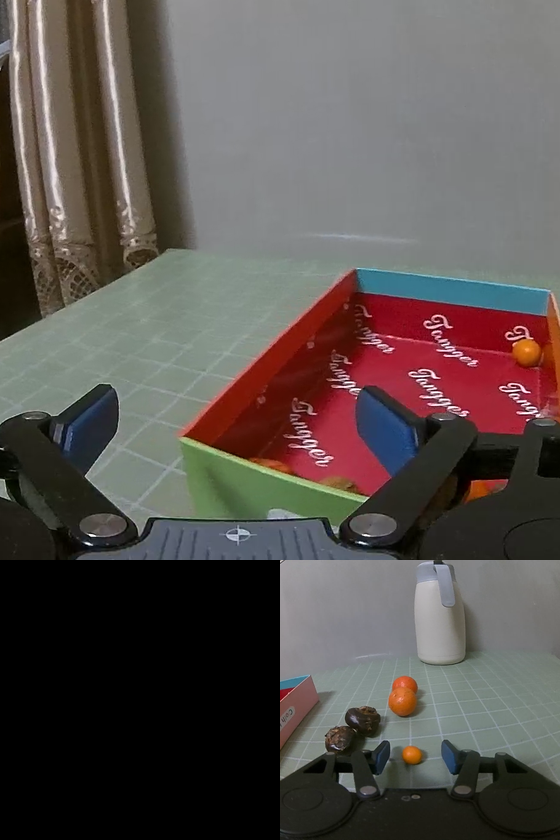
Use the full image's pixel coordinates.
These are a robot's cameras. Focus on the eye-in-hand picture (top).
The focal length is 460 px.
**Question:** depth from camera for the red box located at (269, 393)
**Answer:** 268 mm.

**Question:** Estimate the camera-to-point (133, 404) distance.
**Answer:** 317 mm.

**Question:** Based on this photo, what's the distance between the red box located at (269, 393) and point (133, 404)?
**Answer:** 115 mm.

